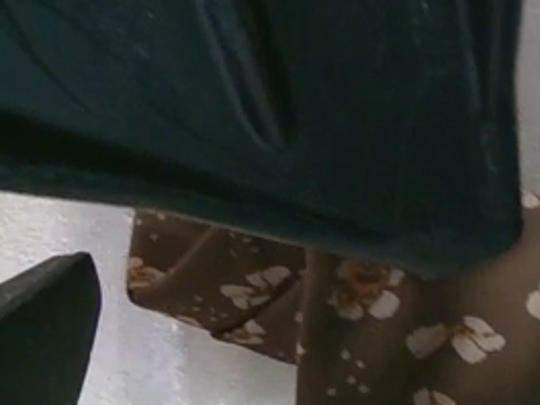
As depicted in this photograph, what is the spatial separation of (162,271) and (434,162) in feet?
0.22

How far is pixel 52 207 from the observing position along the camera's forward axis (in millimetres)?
180

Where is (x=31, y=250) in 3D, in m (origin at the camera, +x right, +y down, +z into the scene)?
(-0.046, 0.009, 0.183)

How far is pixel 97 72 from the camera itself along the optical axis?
0.07m

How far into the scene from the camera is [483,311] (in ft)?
0.36

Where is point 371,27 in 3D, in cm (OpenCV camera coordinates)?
(0.8, -1.4, 7.1)

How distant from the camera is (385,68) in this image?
0.244 feet

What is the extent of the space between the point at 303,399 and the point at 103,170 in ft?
0.18

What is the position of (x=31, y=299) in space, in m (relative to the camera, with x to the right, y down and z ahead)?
(-0.032, 0.013, 0.129)

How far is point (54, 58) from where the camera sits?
0.07 metres

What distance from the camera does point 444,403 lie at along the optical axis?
0.377 feet

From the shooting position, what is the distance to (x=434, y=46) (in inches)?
2.88

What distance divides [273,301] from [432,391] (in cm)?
3.2

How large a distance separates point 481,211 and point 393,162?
0.043 feet

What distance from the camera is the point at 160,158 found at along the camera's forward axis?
7.7 cm

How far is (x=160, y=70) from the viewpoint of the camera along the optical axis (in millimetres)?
71
